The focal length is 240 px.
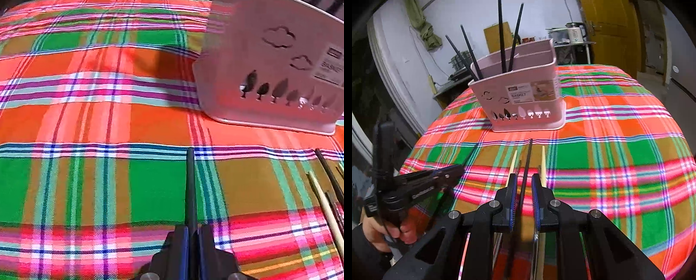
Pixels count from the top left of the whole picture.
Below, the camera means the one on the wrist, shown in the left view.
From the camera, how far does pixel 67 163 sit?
0.457ft

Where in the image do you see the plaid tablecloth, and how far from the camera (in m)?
(60,137), 0.151 m

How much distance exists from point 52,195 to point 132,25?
236 mm

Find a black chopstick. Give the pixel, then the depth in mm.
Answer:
(190, 185), 143 mm

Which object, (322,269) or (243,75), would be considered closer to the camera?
(322,269)

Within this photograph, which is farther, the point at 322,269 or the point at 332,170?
the point at 332,170

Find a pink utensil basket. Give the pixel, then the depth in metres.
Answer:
(287,67), 0.157 metres

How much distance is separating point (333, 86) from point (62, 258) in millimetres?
229

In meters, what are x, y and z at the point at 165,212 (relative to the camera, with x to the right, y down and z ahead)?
(-0.004, 0.040, 0.129)

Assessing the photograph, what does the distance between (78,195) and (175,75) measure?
14.3 centimetres

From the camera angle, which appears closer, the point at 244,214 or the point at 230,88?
the point at 244,214

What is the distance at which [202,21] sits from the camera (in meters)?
0.31

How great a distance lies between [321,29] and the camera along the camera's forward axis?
0.13m

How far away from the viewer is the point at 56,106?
17.0 cm

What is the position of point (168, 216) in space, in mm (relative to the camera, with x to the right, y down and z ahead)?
(-2, 42, 129)

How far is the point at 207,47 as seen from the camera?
0.21m

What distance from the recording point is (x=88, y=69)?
0.676 feet

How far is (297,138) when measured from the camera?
192 mm

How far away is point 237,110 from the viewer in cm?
18.8

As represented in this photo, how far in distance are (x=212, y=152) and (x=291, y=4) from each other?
4.46 inches
